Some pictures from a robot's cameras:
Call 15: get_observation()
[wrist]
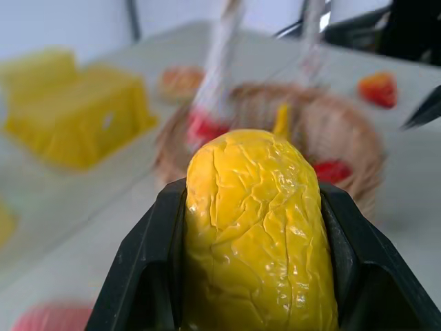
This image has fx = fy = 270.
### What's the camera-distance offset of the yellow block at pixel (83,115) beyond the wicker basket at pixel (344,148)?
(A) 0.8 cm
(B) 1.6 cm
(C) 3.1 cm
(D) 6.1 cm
D

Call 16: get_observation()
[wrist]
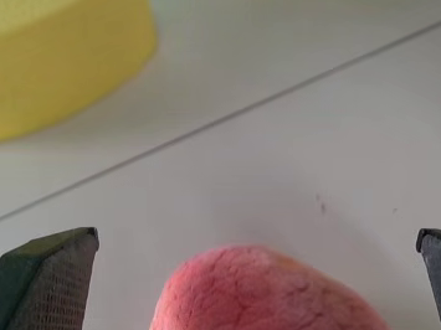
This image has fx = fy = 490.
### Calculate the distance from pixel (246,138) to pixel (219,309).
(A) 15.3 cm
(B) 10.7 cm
B

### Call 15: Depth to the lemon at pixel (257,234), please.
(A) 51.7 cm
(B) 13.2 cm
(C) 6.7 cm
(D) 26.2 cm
C

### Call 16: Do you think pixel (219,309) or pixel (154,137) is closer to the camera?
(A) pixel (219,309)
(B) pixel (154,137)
A

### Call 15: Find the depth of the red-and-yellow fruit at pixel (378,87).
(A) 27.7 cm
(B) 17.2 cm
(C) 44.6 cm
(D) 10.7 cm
C

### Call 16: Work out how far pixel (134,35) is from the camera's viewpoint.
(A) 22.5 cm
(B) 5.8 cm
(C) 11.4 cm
A

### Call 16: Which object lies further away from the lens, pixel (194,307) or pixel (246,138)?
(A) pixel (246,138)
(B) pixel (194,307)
A

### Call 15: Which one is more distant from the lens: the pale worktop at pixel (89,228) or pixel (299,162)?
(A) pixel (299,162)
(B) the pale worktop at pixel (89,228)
B

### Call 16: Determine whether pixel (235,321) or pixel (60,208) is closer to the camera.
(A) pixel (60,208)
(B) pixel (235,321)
B

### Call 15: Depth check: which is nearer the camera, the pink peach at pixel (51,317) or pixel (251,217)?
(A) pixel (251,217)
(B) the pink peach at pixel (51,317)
A

